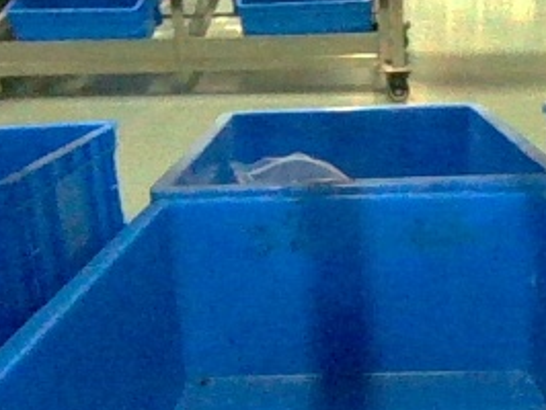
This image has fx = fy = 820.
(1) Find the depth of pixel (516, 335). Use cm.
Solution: 67.6 centimeters
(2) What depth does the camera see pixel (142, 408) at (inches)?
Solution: 22.9 inches
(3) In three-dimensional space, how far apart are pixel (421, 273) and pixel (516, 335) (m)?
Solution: 0.098 meters
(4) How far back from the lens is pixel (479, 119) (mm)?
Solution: 1041 millimeters
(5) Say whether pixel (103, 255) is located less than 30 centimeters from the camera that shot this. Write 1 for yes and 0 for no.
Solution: 0
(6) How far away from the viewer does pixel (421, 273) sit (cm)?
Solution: 67.8 centimeters
